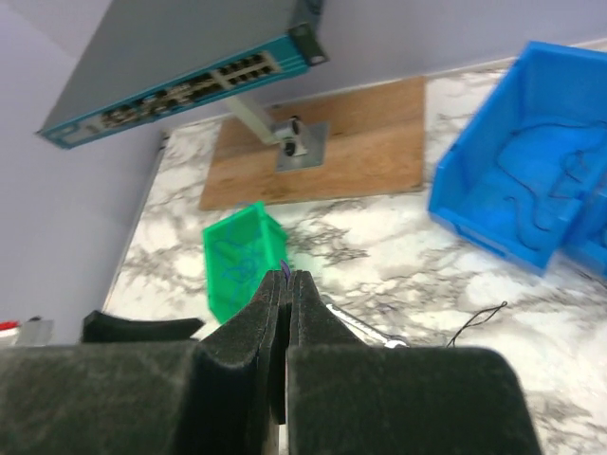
[request] how far away is the spot at pixel x=53, y=249 from the camera in this shot
(in cm) Answer in JSON.
[reply] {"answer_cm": 74.2}
[request] does the spot at pixel x=207, y=111 sit closer to the lens than the spot at pixel x=18, y=383 does
Answer in JSON.
[reply] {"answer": false}
[request] Give me the depth of the spot at pixel x=570, y=263. (in cm) Answer in JSON.
[reply] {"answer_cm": 43.8}
[request] Estimate the distance from the camera to the spot at pixel x=448, y=17. (in cm) Answer in JSON.
[reply] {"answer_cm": 55.7}
[request] Which is nearer in depth, the spot at pixel x=505, y=150 or the spot at pixel x=64, y=280? Answer in JSON.
[reply] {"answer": "spot at pixel x=505, y=150"}
[request] How far is it from the spot at pixel x=64, y=280 over to the spot at pixel x=505, y=150? (in cm) Answer in JSON.
[reply] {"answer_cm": 84.2}
